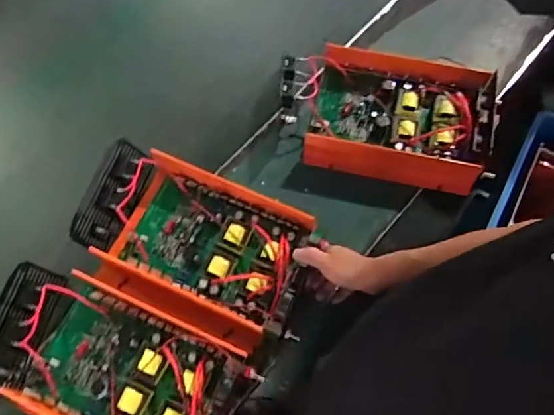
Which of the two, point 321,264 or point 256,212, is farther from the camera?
point 256,212

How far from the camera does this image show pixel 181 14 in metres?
1.74

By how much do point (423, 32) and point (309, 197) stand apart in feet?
1.21

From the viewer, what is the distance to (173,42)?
1738mm

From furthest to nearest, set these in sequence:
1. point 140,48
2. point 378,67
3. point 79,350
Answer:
point 140,48 → point 378,67 → point 79,350

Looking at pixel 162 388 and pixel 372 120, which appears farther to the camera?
pixel 372 120

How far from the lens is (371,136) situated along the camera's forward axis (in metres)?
0.86

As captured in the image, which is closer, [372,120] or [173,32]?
[372,120]

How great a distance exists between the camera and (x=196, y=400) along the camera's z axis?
709 mm

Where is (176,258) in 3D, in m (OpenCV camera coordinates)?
(-0.161, 0.082, 0.825)

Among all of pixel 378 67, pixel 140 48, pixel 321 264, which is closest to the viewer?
pixel 321 264

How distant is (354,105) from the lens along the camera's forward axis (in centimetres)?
87.2

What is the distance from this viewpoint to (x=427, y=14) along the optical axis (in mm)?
910

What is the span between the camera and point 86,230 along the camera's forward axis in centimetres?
81.5

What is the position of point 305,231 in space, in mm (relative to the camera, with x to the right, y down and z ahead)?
(46, 39, 822)

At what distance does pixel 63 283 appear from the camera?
822 millimetres

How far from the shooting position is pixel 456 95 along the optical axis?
83.5 cm

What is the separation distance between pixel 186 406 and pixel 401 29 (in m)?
0.72

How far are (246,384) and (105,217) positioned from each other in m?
0.36

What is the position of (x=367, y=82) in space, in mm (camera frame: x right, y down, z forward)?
(156, -216, 890)

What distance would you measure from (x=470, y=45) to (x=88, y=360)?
84.4 cm

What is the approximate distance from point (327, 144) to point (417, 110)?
6.34 inches

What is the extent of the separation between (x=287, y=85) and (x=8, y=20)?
922mm
